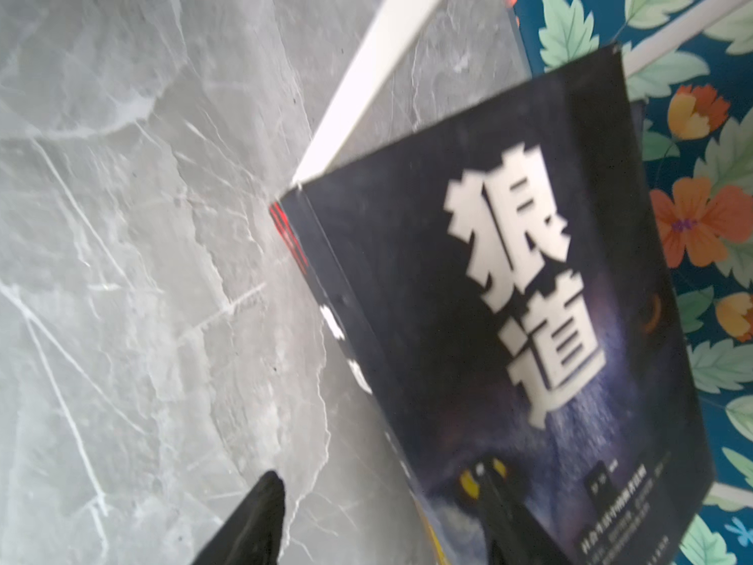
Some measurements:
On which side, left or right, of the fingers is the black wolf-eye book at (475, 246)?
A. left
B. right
B.
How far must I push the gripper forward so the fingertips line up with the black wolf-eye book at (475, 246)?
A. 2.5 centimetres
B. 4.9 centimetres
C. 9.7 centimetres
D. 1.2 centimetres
B.
